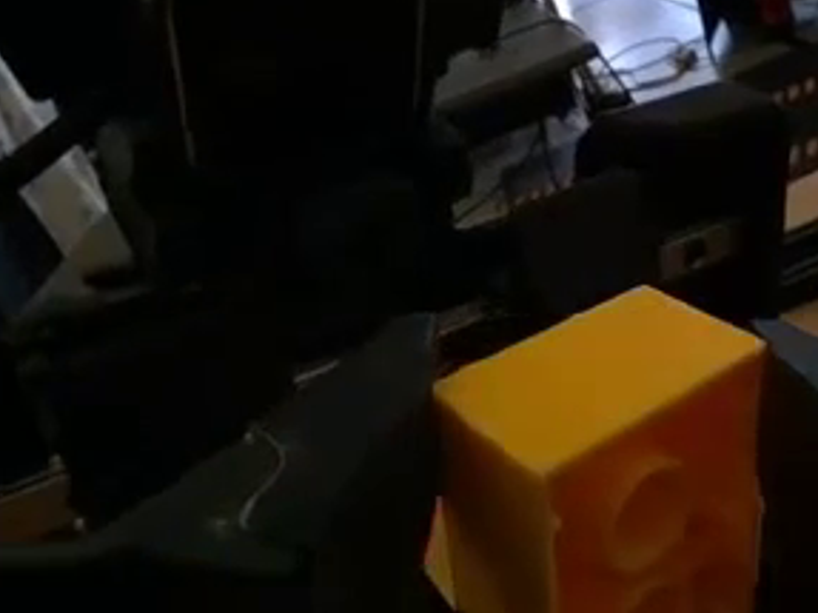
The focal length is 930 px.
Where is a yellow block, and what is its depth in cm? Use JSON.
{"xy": [602, 417], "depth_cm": 9.0}
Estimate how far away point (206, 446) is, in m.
0.131
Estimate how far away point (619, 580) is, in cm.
9.1
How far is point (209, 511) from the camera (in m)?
0.062
